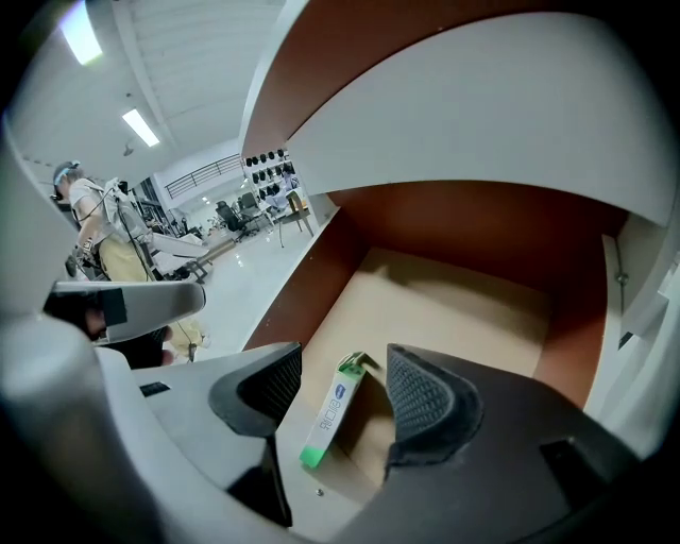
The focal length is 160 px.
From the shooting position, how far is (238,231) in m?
3.73

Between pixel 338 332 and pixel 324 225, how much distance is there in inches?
6.69

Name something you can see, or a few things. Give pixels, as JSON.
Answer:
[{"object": "open drawer", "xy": [456, 309]}]

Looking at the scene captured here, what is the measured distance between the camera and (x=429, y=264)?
0.23 m

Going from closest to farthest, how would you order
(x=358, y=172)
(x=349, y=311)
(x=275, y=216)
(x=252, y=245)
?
(x=358, y=172) → (x=349, y=311) → (x=252, y=245) → (x=275, y=216)

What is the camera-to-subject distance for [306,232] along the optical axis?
94.35 inches

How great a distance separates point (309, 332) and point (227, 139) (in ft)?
17.74

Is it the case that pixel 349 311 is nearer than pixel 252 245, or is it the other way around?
pixel 349 311

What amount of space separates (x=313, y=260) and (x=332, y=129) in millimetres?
171

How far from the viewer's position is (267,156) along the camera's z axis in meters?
3.27

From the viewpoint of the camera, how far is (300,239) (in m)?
2.21

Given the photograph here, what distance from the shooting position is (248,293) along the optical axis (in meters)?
1.44

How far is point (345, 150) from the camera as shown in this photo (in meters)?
0.11

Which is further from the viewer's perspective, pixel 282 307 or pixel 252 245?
pixel 252 245

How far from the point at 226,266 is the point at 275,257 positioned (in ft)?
3.86

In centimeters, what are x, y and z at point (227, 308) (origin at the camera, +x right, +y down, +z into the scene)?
(-109.9, 39.2, 134.5)

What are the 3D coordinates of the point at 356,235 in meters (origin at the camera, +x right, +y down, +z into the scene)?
(0.026, -0.058, 0.280)

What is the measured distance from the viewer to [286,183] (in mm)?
1647
